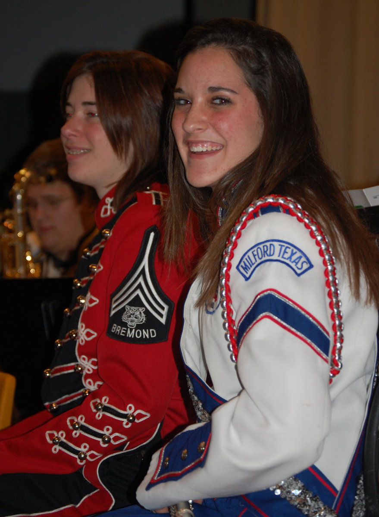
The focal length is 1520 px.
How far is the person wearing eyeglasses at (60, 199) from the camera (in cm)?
356.5
